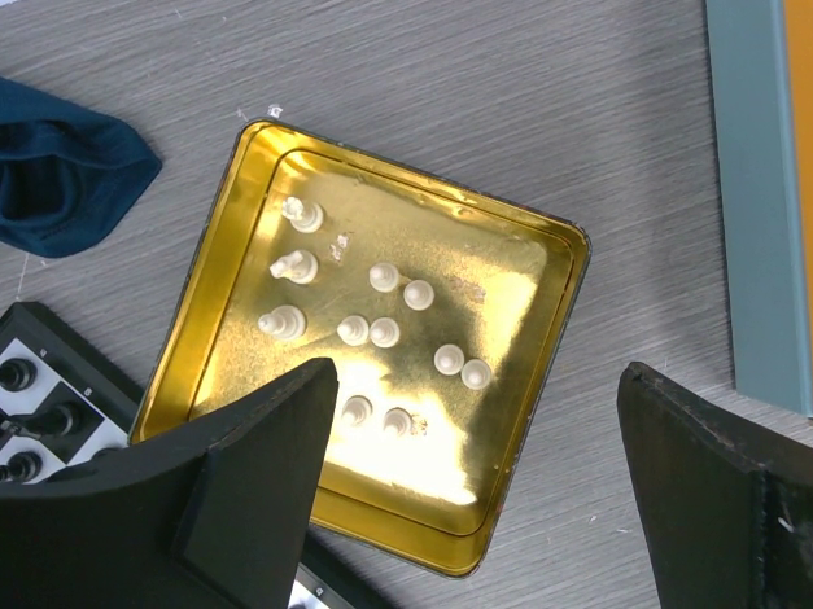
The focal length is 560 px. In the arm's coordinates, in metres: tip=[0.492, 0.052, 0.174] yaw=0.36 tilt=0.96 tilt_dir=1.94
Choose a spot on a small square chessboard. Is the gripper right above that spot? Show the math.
Small square chessboard: at (38, 398)
Spot straight below the gripper: (482, 362)
Error right in the image: about -0.232 m
Error up in the image: about -0.017 m
Image right, in the arm's axes = (cos(yaw), sin(yaw)) = (cos(0.36), sin(0.36)) = (0.936, 0.352)
Image up, in the arm's axes = (-sin(yaw), cos(yaw)) = (-0.352, 0.936)
Move = error right * image right + error up * image up = -0.232 * (0.936, 0.352) + (-0.017) * (-0.352, 0.936) = (-0.211, -0.098) m
Goal = tip + move = (0.492, 0.052) + (-0.211, -0.098) = (0.281, -0.046) m
Distance to move = sqrt((-0.211)^2 + (-0.098)^2) = 0.233 m
Lined up (within 0.02 m)? 0.233 >= 0.02, so no
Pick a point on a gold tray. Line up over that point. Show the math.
Gold tray: at (411, 489)
Spot straight below the gripper: (482, 362)
Error right in the image: about -0.038 m
Error up in the image: about -0.067 m
Image right, in the arm's axes = (cos(yaw), sin(yaw)) = (cos(0.36), sin(0.36)) = (0.936, 0.352)
Image up, in the arm's axes = (-sin(yaw), cos(yaw)) = (-0.352, 0.936)
Move = error right * image right + error up * image up = -0.038 * (0.936, 0.352) + (-0.067) * (-0.352, 0.936) = (-0.012, -0.076) m
Goal = tip + move = (0.492, 0.052) + (-0.012, -0.076) = (0.480, -0.024) m
Distance to move = sqrt((-0.012)^2 + (-0.076)^2) = 0.077 m
Lined up before moving (within 0.02 m)? 0.077 >= 0.02, so no
